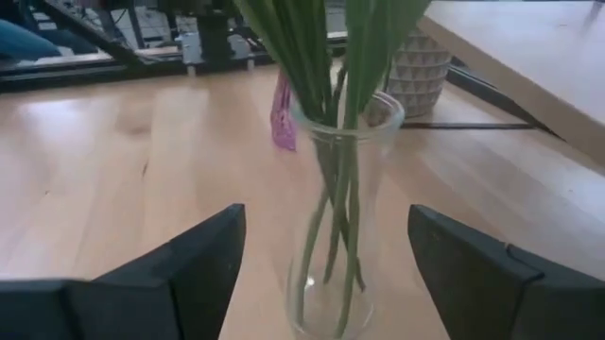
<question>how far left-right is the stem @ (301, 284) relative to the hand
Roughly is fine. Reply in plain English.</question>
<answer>The side-to-side move that centers the gripper on the stem @ (301, 284) is 1 cm to the left.</answer>
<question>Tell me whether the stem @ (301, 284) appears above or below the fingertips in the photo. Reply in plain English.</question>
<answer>The stem @ (301, 284) appears below the fingertips in the photo.</answer>
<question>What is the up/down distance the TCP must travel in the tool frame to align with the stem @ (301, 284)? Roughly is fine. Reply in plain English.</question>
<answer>In the gripper frame, the vertical correction needed to align with the stem @ (301, 284) is 10 cm down.</answer>
